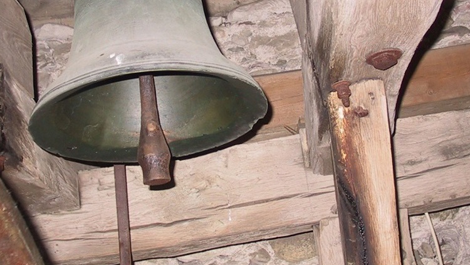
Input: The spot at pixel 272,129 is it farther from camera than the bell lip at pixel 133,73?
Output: yes
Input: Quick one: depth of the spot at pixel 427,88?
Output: The spot at pixel 427,88 is at a depth of 2.36m.
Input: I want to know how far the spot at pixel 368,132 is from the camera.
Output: The range from the camera to the spot at pixel 368,132 is 1.77m.
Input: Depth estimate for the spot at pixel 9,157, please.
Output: Seen from the camera, the spot at pixel 9,157 lies at a depth of 1.95m.
